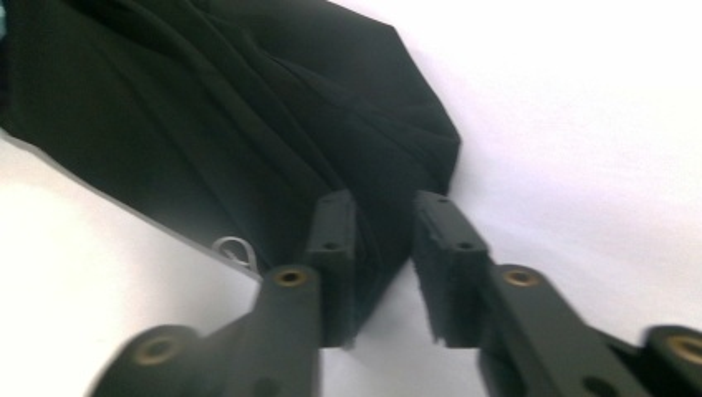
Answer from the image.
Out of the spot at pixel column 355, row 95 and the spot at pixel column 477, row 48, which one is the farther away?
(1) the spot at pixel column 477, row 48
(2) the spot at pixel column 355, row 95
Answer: (1)
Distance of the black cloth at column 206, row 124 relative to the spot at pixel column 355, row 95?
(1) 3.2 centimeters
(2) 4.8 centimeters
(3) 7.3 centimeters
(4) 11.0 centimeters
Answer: (3)
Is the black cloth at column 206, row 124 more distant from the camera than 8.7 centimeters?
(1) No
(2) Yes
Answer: (2)
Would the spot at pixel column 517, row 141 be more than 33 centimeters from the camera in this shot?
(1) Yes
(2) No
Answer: (2)
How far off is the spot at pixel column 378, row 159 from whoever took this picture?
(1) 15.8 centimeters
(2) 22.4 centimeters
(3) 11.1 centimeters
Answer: (1)
